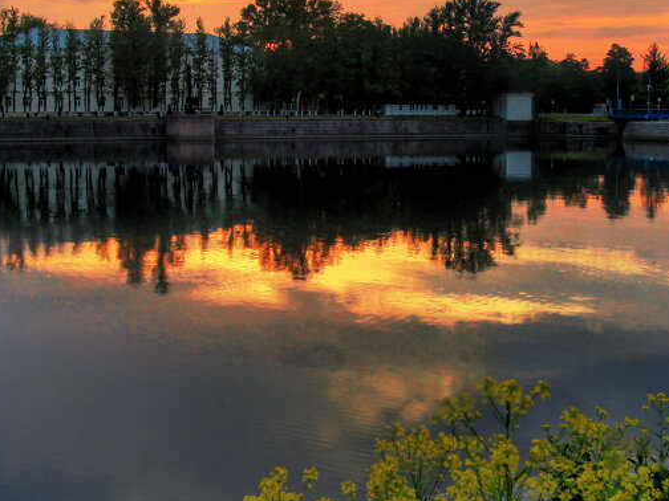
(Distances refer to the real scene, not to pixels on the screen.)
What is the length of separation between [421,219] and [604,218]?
6.07 metres

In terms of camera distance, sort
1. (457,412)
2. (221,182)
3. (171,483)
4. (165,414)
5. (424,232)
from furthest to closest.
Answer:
(221,182) > (424,232) > (165,414) > (171,483) > (457,412)

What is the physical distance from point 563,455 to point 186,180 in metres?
41.8

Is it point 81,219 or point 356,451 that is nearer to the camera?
point 356,451

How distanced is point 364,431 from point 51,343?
6.41 m

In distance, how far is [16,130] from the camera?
79.7 metres

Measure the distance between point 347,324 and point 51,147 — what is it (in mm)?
63149

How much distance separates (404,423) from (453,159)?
184 ft

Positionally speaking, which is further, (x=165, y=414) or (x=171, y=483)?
(x=165, y=414)

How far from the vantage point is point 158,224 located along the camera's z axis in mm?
29780

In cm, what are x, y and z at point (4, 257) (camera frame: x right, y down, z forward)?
(-747, 17, 2370)

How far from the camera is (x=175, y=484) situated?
30.6ft

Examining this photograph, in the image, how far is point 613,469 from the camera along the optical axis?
4.79 metres

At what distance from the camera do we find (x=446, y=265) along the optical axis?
848 inches

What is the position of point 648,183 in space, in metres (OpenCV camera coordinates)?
(14.72, -3.15, 45.28)

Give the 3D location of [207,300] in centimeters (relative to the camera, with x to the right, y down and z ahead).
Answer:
(-223, 89, 1813)

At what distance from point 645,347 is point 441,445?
31.9 ft

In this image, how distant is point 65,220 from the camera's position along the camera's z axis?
30.6 metres

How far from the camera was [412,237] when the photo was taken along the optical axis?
26.1m

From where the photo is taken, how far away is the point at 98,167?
5519 cm

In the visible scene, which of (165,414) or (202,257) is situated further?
(202,257)

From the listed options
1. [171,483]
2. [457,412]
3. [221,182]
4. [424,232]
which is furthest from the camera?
[221,182]

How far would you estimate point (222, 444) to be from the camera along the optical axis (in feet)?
34.0
